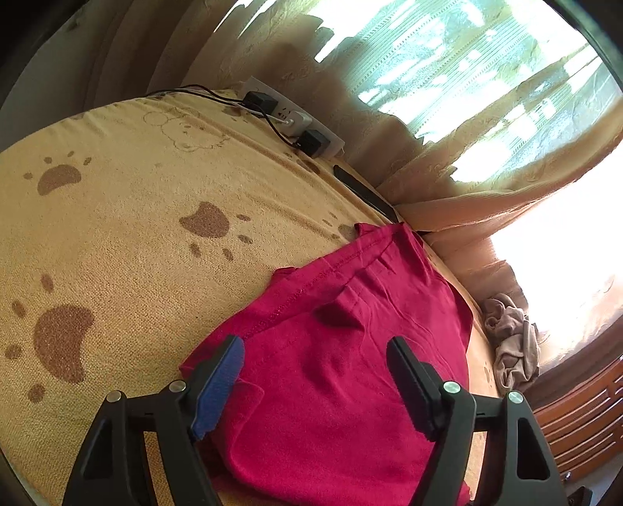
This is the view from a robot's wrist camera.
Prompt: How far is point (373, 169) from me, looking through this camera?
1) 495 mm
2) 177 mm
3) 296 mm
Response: 1) 495 mm

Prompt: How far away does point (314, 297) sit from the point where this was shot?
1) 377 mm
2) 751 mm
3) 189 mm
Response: 3) 189 mm

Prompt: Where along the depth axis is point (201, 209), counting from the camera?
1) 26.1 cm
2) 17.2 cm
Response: 2) 17.2 cm

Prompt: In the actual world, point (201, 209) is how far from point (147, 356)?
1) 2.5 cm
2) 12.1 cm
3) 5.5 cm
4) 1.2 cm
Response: 2) 12.1 cm

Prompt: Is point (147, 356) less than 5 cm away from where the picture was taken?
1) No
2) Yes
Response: 1) No

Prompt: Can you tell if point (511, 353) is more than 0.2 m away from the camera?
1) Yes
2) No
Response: 1) Yes

